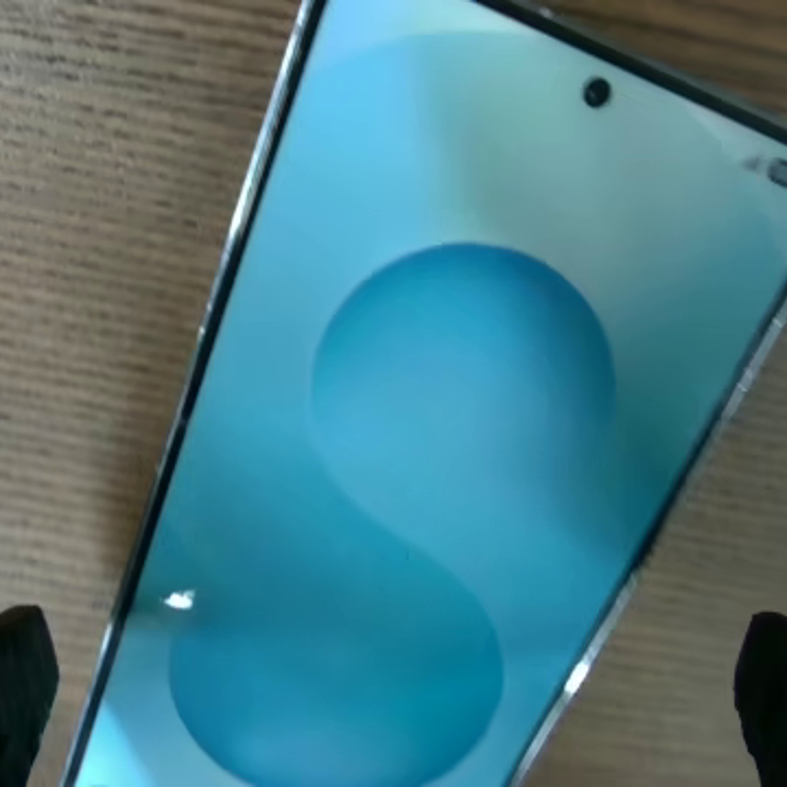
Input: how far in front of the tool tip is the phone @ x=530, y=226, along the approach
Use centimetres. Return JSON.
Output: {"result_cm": 1.8}
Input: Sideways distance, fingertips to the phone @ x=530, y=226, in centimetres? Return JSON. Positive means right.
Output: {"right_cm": 1.6}
